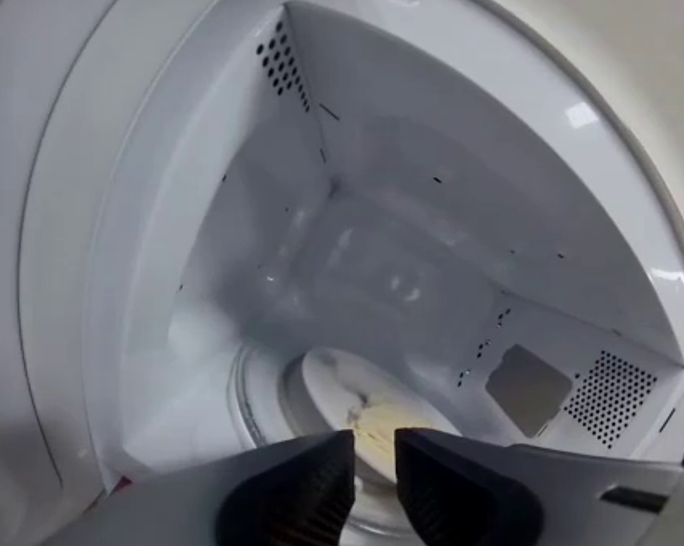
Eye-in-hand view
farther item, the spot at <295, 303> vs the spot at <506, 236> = spot at <295, 303>
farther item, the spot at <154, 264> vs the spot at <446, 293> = spot at <446, 293>
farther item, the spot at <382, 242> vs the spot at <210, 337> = spot at <382, 242>
